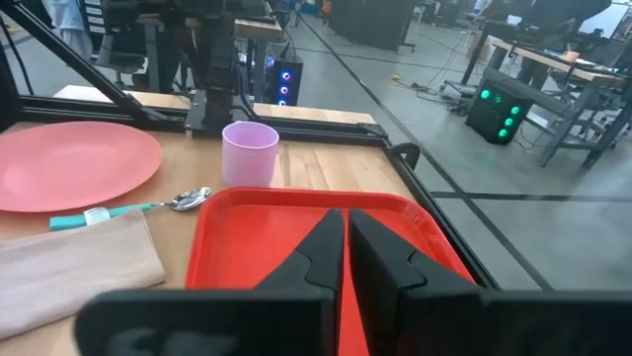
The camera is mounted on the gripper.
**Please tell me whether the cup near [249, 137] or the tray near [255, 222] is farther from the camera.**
The cup

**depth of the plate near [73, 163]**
50.2 centimeters

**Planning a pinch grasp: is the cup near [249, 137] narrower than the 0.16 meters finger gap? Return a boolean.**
True

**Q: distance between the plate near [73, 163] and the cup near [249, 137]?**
27.8 centimeters

